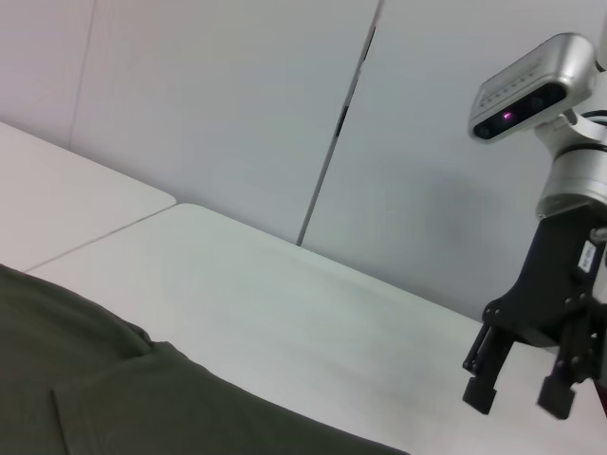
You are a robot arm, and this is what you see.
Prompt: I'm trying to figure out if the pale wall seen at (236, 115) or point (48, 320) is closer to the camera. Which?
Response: The nearer one is point (48, 320).

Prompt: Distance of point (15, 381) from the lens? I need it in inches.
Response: It's 16.1 inches away.

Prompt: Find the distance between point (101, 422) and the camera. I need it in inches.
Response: It's 15.6 inches away.

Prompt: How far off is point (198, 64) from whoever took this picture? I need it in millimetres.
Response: It's roughly 778 millimetres from the lens.

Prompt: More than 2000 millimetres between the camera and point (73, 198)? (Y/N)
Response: N

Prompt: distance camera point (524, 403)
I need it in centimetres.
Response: The camera is 60.6 centimetres from point (524, 403).

